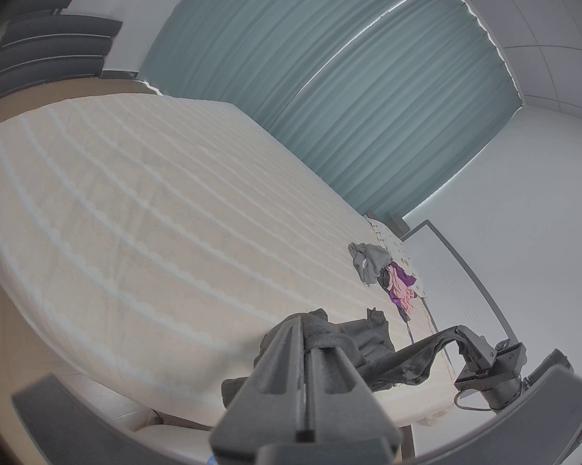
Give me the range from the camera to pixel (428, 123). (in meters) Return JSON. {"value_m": 1.276}
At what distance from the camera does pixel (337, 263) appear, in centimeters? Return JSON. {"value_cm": 63.6}
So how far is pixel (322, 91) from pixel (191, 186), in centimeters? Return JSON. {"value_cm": 150.0}
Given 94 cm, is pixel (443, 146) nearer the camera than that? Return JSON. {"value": false}
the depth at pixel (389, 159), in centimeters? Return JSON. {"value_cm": 154.0}
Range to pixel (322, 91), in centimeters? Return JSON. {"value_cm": 129.0}
